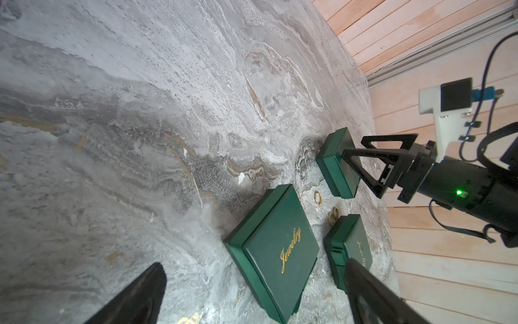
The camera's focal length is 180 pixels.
TCP to the green box near (x=272, y=245) along tool axis	5 centimetres.
